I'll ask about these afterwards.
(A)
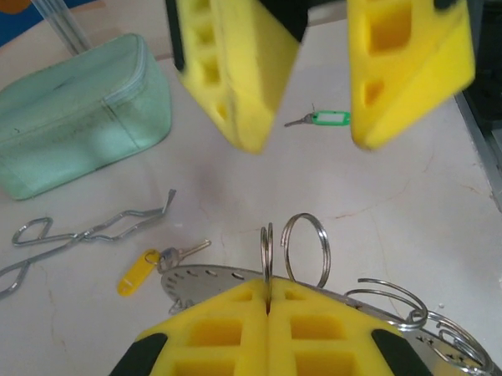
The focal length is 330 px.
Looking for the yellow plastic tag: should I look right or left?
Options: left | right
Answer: left
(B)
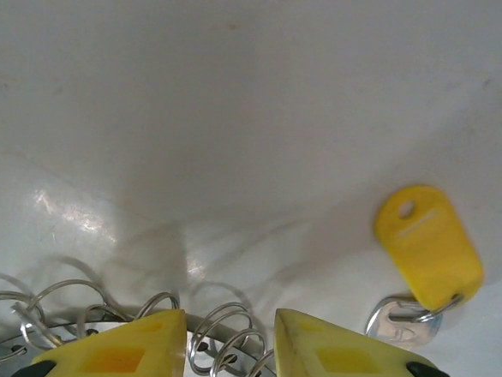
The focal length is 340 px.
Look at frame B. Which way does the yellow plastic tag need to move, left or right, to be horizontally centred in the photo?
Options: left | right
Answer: left
